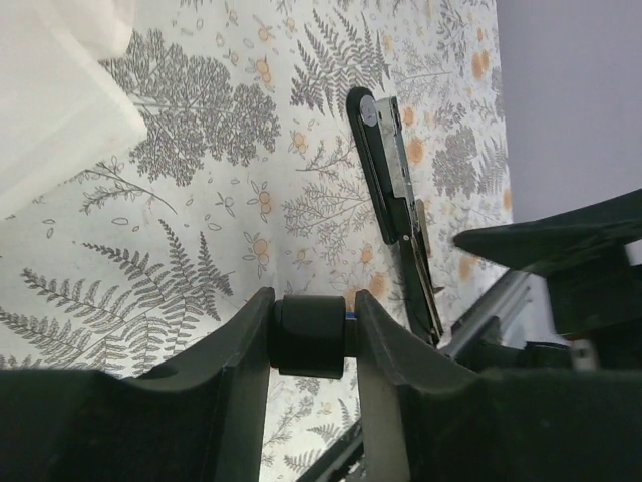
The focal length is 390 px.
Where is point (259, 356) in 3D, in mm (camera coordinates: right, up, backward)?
(-18, -32, -112)

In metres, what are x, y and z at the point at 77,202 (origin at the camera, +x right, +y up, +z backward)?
(-0.126, 0.023, -0.199)

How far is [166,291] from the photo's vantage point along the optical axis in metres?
0.235

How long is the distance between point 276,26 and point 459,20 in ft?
1.197

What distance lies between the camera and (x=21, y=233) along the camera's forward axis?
18.2cm

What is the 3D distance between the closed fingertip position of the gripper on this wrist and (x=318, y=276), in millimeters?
186

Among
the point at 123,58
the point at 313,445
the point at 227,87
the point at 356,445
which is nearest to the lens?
the point at 123,58

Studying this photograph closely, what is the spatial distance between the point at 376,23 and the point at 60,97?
0.321m

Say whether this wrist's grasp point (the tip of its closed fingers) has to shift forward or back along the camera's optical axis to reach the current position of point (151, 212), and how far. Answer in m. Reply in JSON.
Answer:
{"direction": "forward", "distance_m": 0.079}

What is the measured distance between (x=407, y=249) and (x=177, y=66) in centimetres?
26.7

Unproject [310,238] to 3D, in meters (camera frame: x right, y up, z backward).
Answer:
(-0.011, 0.007, -0.328)

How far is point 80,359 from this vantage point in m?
0.202

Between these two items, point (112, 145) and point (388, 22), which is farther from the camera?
point (388, 22)

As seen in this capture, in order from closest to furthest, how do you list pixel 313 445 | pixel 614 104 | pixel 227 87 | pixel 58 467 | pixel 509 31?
pixel 58 467, pixel 227 87, pixel 313 445, pixel 614 104, pixel 509 31

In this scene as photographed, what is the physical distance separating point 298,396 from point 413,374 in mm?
270

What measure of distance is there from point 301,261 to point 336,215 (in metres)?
0.059

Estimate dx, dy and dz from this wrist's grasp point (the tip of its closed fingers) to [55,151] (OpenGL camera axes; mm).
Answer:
(-115, 61, -22)

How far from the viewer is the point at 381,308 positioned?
0.119m

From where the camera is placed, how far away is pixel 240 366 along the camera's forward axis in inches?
3.40

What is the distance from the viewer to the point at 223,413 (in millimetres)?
73

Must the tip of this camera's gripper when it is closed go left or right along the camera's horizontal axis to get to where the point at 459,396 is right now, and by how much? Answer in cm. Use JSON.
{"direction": "right", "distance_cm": 1.9}

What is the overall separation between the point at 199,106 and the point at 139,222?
0.275ft

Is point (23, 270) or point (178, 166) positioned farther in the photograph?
point (178, 166)

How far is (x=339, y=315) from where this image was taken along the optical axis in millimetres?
133

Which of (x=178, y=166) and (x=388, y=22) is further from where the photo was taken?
(x=388, y=22)

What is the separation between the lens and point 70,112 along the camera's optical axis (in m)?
0.175

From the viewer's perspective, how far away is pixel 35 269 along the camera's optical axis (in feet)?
0.612
